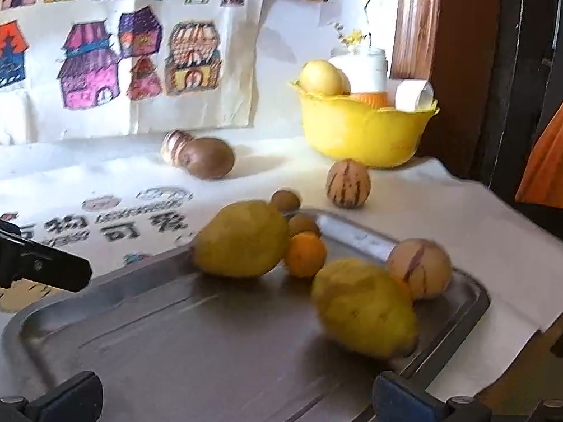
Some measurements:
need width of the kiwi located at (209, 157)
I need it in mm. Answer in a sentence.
From the image, the width of the kiwi located at (209, 157) is estimated at 64 mm.
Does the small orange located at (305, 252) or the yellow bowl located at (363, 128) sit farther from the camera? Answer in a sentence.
Out of the small orange located at (305, 252) and the yellow bowl located at (363, 128), the one further from the camera is the yellow bowl.
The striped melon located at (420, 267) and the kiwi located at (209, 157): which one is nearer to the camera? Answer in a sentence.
In this photo, of the striped melon located at (420, 267) and the kiwi located at (209, 157), the one closer to the camera is the striped melon.
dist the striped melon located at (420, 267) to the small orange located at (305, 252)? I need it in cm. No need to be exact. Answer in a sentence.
The actual distance between the striped melon located at (420, 267) and the small orange located at (305, 252) is close to 8 cm.
